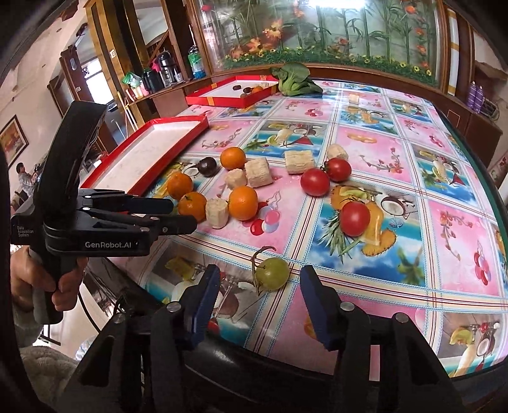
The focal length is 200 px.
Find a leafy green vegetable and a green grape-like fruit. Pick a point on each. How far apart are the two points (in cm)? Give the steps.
Leafy green vegetable: pixel (295, 82), depth: about 43.0 cm
Green grape-like fruit: pixel (272, 273), depth: about 14.3 cm
Offset in the image plane: about 41.9 cm
Depth offset = 43.0 - 14.3 = 28.7 cm
Total distance = sqrt(offset in the image plane^2 + depth offset^2) = sqrt(41.9^2 + 28.7^2) = 50.8 cm
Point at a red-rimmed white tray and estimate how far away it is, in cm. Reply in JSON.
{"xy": [145, 154], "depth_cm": 36.0}
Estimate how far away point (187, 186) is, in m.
0.239
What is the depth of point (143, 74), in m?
1.179
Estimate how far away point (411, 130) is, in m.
0.293
